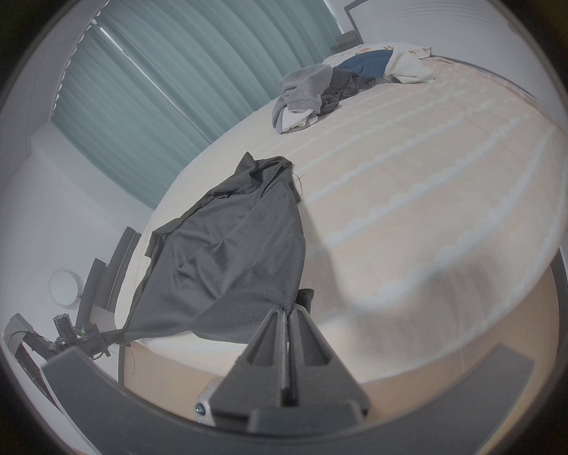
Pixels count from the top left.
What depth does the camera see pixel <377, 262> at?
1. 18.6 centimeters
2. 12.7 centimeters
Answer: 2. 12.7 centimeters
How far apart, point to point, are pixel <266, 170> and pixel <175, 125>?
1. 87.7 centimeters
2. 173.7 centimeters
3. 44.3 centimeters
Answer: 2. 173.7 centimeters
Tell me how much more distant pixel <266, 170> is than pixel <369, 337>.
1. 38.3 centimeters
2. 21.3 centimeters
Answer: 2. 21.3 centimeters
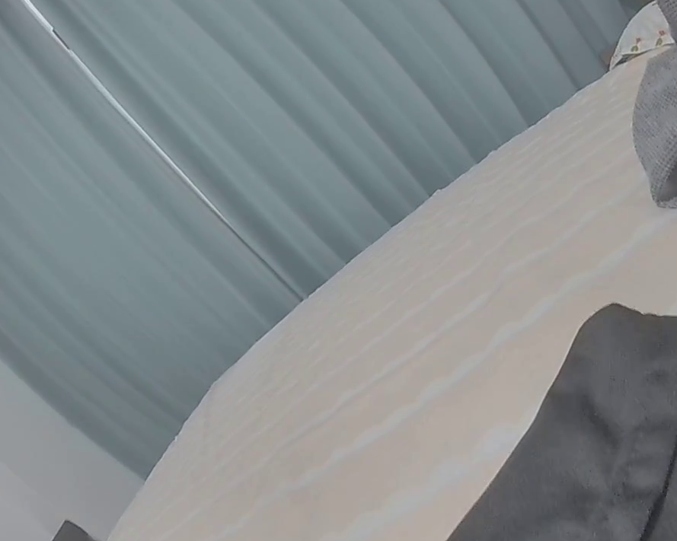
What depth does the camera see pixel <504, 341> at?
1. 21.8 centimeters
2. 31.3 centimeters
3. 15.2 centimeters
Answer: 1. 21.8 centimeters
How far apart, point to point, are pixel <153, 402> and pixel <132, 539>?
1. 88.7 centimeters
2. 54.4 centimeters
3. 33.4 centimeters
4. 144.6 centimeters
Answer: 4. 144.6 centimeters
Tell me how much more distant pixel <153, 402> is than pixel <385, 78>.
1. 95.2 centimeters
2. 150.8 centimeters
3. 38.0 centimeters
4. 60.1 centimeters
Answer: 4. 60.1 centimeters
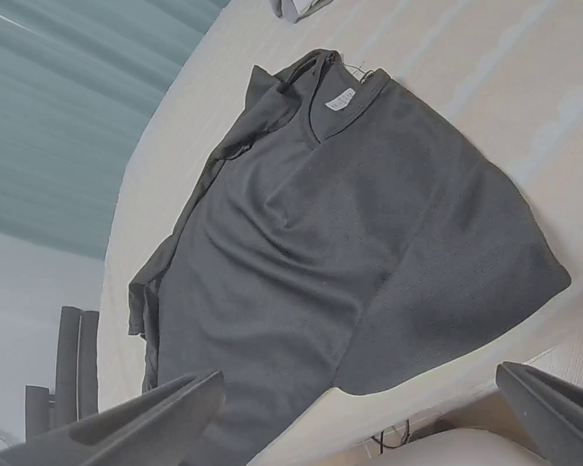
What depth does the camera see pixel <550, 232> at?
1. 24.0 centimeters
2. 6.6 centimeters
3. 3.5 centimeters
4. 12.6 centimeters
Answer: 4. 12.6 centimeters
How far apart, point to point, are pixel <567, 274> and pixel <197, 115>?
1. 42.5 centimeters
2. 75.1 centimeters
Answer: 2. 75.1 centimeters
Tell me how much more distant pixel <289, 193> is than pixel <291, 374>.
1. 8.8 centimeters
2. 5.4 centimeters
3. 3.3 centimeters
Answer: 2. 5.4 centimeters
